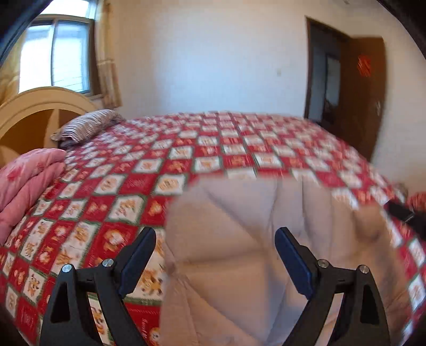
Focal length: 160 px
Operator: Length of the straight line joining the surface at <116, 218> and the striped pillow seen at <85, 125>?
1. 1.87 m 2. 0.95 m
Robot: 2
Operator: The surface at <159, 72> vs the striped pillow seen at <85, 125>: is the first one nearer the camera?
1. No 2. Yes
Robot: 1
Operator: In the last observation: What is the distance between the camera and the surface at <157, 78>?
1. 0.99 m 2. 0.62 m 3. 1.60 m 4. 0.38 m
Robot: 3
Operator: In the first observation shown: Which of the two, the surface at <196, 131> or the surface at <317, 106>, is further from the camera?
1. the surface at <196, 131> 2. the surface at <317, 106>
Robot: 2
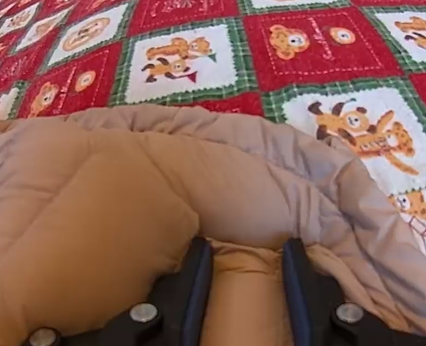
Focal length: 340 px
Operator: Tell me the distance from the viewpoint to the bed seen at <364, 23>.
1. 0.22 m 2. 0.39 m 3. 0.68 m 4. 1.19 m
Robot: 1
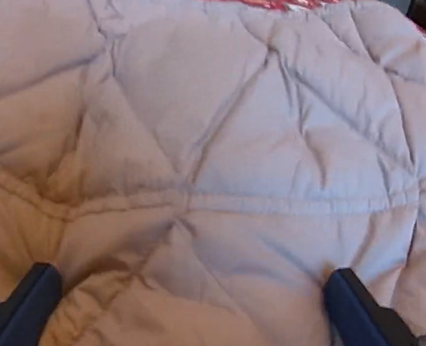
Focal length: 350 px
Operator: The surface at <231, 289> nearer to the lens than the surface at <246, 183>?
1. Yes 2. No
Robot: 1
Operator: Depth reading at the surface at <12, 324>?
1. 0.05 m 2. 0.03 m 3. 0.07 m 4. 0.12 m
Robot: 3
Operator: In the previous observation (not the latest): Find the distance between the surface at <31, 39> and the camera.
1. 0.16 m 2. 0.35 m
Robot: 2
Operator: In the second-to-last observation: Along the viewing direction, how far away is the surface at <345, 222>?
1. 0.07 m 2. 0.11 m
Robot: 2
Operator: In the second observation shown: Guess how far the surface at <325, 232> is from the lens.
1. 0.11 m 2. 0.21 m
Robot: 1
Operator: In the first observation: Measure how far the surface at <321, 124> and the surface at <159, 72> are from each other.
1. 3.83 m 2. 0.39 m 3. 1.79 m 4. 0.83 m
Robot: 1
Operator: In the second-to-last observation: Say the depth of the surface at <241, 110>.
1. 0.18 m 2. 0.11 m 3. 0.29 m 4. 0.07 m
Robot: 1
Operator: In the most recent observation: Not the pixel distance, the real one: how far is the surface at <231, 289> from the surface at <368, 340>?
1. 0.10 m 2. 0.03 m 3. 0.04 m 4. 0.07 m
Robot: 3
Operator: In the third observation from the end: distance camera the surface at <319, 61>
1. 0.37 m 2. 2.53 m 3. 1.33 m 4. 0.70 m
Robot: 2
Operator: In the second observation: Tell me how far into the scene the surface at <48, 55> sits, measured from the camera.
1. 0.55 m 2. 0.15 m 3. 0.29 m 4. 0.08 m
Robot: 3
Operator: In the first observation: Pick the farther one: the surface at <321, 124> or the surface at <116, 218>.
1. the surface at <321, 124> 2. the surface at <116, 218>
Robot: 1
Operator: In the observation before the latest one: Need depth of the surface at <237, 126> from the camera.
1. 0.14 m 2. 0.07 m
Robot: 1
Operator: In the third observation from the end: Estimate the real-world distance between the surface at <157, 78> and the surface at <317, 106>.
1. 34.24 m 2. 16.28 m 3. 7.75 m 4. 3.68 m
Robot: 4
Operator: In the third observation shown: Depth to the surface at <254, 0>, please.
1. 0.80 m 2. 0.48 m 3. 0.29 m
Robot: 2
